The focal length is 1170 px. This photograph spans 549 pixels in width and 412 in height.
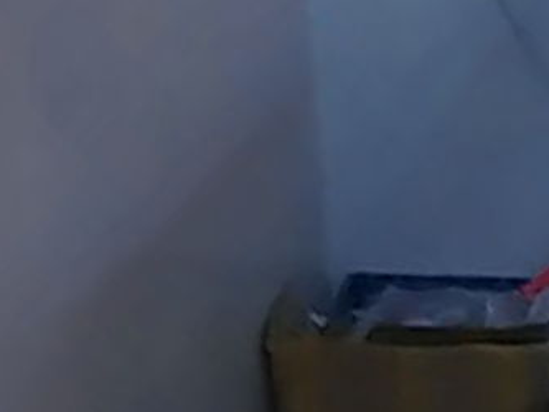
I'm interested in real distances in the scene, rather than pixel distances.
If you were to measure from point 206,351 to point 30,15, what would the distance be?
712 millimetres

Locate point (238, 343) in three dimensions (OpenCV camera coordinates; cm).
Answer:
(-5.8, 22.0, 188.2)

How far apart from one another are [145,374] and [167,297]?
11.4 cm

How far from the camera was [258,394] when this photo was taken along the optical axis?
6.424 ft

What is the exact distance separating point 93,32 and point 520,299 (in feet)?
4.28

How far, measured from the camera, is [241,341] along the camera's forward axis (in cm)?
189.3

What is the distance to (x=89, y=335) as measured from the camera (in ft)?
5.14

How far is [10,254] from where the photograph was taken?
1384mm

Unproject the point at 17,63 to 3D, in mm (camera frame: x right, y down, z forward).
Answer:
(-278, -154, 1258)

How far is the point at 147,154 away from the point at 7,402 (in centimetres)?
37.9

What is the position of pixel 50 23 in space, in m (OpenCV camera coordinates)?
(-0.251, -0.204, 1.303)

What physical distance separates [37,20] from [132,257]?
0.44 meters

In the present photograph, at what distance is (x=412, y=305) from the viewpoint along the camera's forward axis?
2.49 meters

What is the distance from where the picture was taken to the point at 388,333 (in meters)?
2.15

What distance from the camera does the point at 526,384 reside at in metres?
2.02

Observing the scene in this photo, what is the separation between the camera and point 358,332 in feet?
7.15

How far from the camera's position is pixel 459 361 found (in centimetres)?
205.3

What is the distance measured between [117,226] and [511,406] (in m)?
0.83
